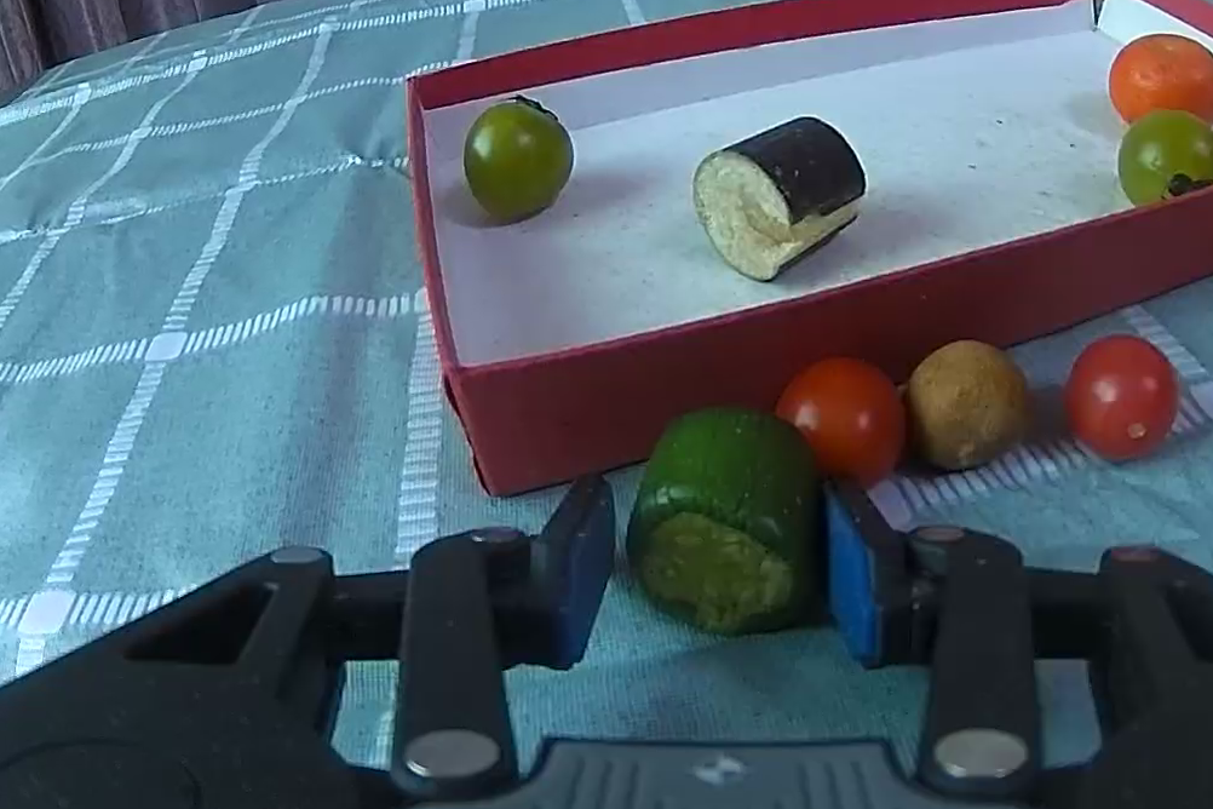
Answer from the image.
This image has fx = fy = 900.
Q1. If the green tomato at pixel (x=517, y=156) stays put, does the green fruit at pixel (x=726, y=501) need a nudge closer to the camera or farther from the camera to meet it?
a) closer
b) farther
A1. b)

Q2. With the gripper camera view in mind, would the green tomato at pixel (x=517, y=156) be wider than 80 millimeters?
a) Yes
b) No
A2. b)

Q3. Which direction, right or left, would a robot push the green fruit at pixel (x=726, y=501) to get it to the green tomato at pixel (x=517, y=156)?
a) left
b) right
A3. a)

